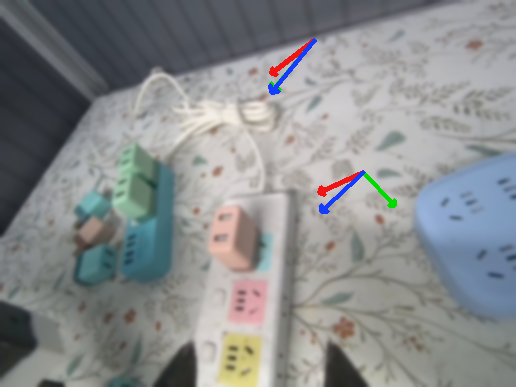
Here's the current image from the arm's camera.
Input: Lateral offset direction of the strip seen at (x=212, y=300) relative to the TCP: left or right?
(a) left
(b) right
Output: (a)
